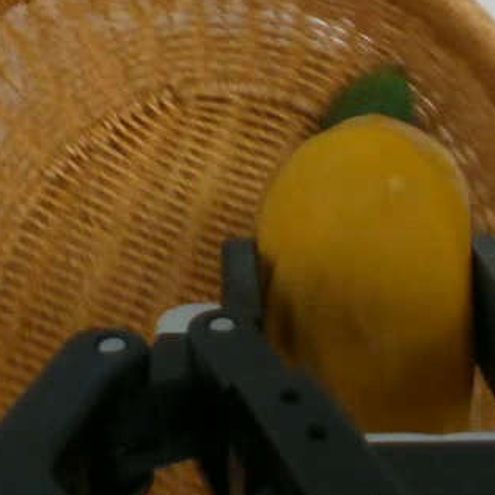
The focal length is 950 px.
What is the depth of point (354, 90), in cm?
35.2
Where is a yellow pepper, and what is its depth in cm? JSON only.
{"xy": [370, 274], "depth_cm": 17.2}
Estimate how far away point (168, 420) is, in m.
0.144
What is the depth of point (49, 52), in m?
0.386
